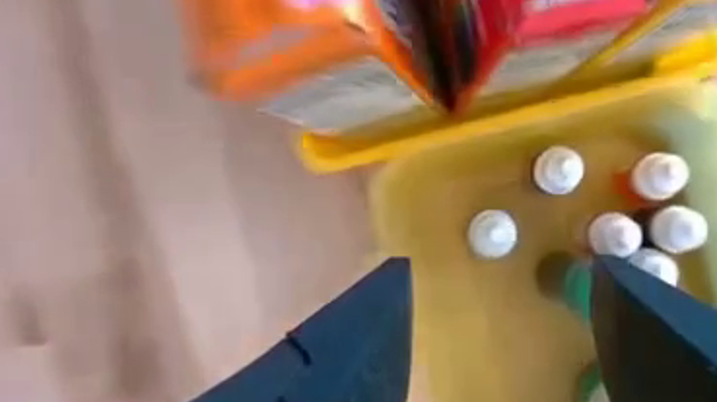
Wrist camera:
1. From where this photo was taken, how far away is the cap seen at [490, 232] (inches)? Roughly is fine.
Approximately 9 in.
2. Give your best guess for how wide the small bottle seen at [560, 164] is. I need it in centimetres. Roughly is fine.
Approximately 2 cm.
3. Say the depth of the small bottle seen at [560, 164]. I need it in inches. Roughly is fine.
Approximately 9 in.
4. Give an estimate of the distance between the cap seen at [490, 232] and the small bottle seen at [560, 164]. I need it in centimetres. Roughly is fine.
Approximately 4 cm.
